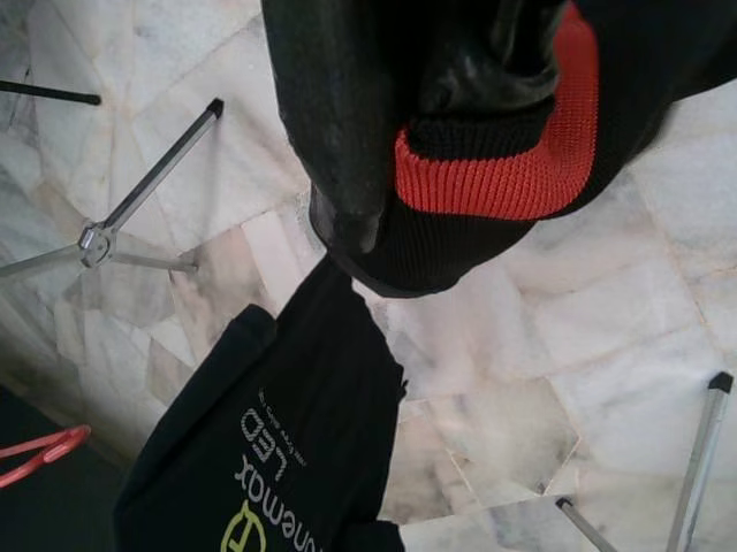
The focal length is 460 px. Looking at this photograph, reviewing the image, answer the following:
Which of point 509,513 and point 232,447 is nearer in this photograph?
point 232,447

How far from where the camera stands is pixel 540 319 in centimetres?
88.2

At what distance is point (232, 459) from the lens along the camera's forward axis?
1.507ft

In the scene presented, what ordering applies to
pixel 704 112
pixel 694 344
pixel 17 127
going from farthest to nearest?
pixel 17 127 → pixel 694 344 → pixel 704 112

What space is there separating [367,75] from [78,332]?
5.719 feet

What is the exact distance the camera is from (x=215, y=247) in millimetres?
1115

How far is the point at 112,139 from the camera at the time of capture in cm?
109.9

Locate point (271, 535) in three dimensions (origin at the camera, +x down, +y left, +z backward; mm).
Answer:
(276, 108, -501)

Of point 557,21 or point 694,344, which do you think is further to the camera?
point 694,344

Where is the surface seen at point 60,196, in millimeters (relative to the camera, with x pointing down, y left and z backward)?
(-235, 850, -1262)

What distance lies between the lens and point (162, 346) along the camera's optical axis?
1372 millimetres

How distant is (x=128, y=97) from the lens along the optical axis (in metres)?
1.026

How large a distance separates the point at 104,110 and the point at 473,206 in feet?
4.068

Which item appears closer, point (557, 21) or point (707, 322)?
point (557, 21)

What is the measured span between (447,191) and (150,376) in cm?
159.7

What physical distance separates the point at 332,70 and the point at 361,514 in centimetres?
69.8

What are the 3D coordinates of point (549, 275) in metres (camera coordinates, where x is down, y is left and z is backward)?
(-0.011, -0.326, -0.841)

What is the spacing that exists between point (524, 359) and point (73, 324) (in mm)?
1411

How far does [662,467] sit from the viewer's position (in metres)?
0.921

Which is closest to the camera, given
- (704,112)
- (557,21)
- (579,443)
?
(557,21)

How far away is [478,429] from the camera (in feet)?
3.457

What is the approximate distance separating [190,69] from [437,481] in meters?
1.112

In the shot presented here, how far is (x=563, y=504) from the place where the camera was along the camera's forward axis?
1026 millimetres
